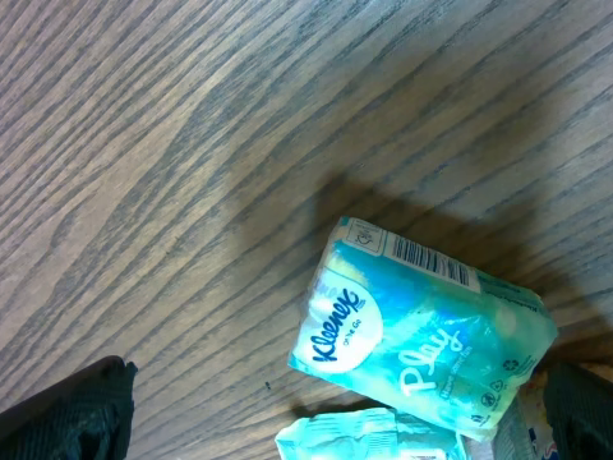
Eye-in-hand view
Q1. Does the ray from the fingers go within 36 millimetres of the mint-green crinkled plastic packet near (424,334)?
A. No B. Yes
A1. B

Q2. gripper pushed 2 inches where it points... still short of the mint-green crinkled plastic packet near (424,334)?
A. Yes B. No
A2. B

